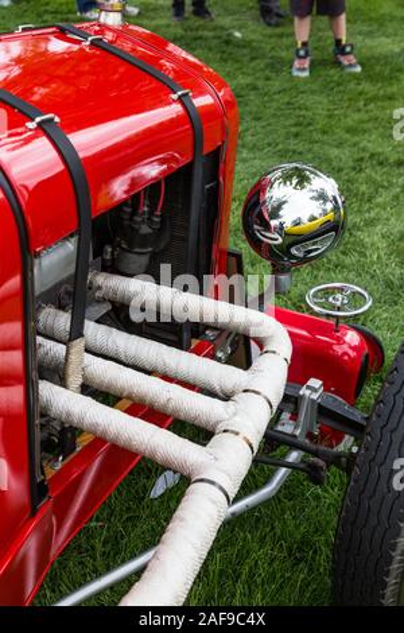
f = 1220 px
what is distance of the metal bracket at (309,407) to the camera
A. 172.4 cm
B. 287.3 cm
B
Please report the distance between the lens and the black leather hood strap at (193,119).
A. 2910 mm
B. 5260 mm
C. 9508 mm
A
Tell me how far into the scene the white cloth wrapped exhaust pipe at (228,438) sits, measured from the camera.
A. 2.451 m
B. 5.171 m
A
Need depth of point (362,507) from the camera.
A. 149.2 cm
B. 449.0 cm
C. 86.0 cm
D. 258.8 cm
D
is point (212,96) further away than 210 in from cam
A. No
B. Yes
A
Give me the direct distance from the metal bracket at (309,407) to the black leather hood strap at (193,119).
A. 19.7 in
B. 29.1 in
B
